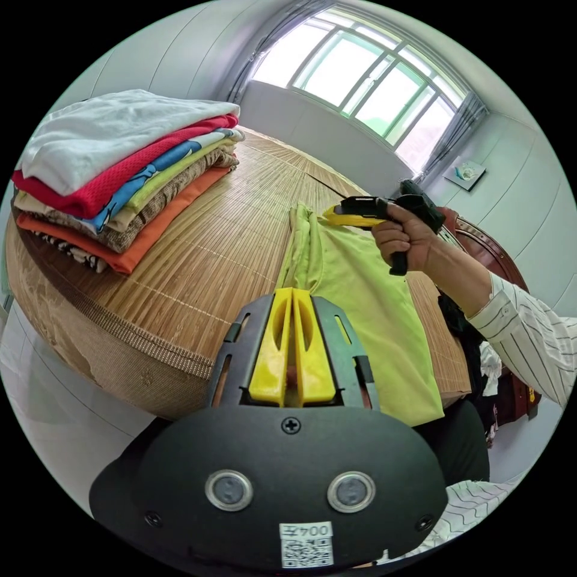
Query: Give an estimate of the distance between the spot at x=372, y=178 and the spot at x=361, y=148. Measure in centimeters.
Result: Somewhere around 49.0 centimeters.
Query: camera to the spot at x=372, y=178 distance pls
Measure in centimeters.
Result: The spot at x=372, y=178 sits about 202.8 centimeters away.
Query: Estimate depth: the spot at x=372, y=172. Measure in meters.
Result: Roughly 1.965 meters.
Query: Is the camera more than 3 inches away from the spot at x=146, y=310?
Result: yes
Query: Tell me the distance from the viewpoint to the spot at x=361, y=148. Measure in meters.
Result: Somewhere near 1.748 meters.
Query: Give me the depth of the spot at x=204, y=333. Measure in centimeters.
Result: It's 15.7 centimeters away.
